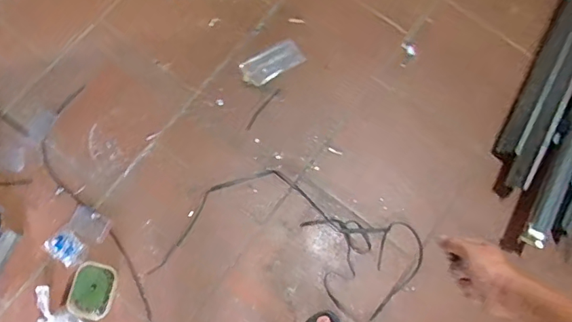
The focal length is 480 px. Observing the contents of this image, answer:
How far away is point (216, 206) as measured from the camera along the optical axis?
1.37 meters

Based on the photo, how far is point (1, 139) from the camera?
1282mm

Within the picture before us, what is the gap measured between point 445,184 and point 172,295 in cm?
93.4

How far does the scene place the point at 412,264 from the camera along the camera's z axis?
4.656ft

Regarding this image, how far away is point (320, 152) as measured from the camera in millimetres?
1469

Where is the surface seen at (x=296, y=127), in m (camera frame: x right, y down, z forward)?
(0.026, -0.102, 1.469)

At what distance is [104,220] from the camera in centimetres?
128.4

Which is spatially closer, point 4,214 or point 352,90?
point 4,214

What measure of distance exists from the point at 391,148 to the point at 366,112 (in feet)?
0.47

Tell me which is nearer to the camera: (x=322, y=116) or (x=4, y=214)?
(x=4, y=214)

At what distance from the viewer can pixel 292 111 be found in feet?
4.84

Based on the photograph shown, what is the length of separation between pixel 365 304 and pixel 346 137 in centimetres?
49.1

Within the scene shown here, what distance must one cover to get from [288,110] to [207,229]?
0.44m

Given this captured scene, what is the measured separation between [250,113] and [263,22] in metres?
0.34

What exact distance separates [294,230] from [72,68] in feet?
2.81

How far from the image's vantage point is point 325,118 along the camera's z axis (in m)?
1.49

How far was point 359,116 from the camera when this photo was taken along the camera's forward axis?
1.54 metres

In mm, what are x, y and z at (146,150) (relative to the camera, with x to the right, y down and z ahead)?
(-406, -32, 1357)

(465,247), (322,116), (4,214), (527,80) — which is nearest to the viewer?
(465,247)

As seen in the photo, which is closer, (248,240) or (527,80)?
(248,240)

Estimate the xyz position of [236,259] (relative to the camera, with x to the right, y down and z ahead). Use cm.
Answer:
(-14.0, 27.3, 133.0)

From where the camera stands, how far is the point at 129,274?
1255 millimetres

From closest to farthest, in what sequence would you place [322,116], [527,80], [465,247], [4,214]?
[465,247]
[4,214]
[322,116]
[527,80]
